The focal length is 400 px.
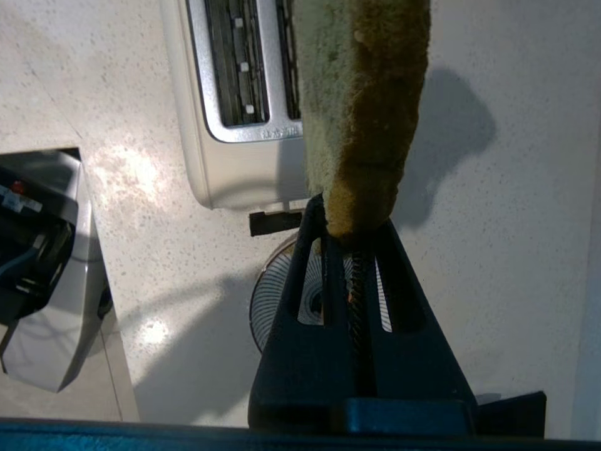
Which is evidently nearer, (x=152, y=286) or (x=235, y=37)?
(x=235, y=37)

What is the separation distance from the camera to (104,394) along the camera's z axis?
131.8 centimetres

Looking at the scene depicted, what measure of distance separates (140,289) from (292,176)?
0.848ft

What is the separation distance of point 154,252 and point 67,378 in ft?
2.803

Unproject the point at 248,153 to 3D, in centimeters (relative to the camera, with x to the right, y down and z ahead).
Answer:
(-3.2, -4.4, 25.0)

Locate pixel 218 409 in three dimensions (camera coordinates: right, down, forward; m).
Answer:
(-0.098, 0.221, 0.485)

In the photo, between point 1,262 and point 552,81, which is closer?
point 552,81

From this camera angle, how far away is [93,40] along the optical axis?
37.5cm

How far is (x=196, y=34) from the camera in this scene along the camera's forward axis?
0.749ft

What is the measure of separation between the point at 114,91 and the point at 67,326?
0.833 m

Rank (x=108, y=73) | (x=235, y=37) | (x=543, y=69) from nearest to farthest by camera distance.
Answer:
(x=235, y=37)
(x=108, y=73)
(x=543, y=69)

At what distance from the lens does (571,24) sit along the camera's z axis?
0.462m

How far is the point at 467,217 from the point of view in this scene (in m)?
0.491

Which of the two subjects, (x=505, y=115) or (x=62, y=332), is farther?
(x=62, y=332)

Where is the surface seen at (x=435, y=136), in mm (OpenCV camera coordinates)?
(154, -102, 462)

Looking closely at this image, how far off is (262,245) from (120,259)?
0.148 meters

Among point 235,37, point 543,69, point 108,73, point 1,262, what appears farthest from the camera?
point 1,262

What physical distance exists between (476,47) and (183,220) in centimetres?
37.3

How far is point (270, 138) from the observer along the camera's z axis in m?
0.249

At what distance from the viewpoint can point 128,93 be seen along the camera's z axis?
38.9 centimetres

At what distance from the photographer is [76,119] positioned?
1.268 ft

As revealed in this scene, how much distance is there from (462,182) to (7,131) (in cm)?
47.8

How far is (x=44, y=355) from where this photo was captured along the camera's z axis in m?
1.013
